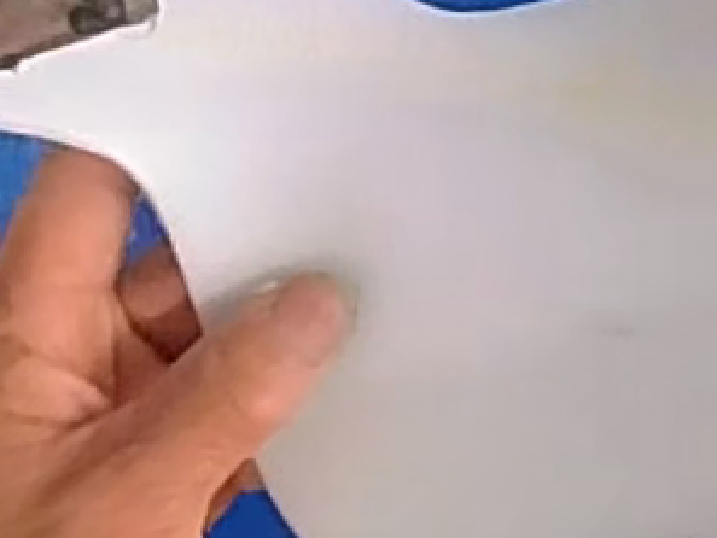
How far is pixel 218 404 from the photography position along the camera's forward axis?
296 millimetres

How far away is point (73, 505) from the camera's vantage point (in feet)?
0.930

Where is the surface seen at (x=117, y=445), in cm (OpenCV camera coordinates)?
(-4.5, 3.3, 29.1)

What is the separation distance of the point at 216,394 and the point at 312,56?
0.233 feet

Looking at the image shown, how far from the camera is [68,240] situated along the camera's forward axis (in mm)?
304

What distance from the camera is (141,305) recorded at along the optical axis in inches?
12.63

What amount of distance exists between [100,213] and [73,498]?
2.27 inches

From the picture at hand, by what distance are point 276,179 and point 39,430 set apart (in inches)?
2.66

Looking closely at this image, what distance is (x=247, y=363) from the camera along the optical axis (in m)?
0.300

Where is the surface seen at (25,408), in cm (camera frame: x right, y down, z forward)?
(-6.3, 2.6, 29.5)

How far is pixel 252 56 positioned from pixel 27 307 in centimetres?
6.7

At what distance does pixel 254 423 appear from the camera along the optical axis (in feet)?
0.989

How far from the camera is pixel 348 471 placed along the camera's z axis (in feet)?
1.047

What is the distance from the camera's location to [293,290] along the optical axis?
0.306 m

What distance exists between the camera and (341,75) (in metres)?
0.310

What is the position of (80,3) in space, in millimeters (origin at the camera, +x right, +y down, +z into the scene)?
(-39, -37, 216)
